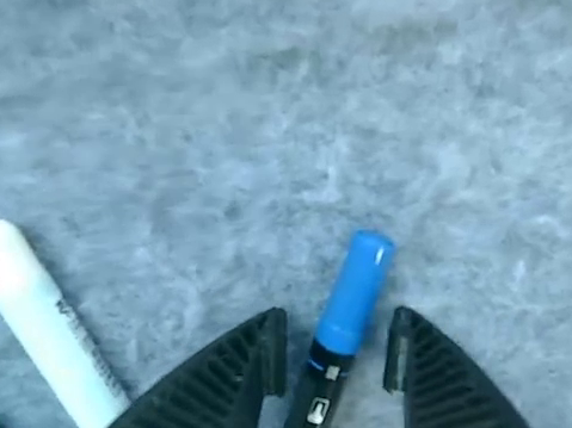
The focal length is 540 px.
Measured point to point, the white pen seen at column 36, row 320 and the point at column 317, row 11 are 0.087 meters apart.
The camera is separated from the blue cap seen at column 352, row 284 by 0.111 meters.
Measured from the camera, the white pen seen at column 36, row 320 is 0.120 meters away.
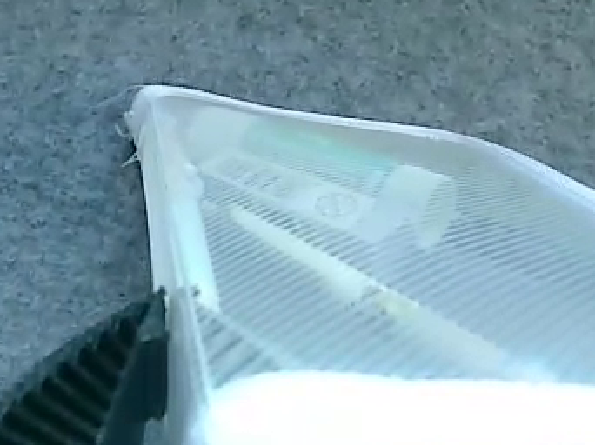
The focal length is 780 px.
Measured point to point, the point at column 190, row 37 and the short white tube seen at column 334, row 190 are 0.081 meters apart.
The camera is separated from the point at column 9, row 199 by 0.257 meters.
Measured from the camera, the short white tube seen at column 334, row 190 is 0.265 meters away.
